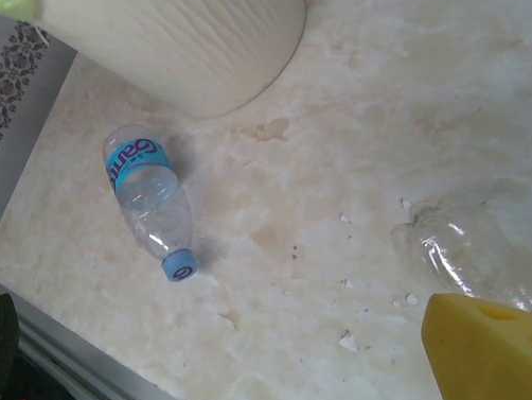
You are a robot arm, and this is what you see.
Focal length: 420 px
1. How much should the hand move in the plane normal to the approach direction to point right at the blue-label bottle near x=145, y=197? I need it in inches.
2.9 to the left, 6.0 down
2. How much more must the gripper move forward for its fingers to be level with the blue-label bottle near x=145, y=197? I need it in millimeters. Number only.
301
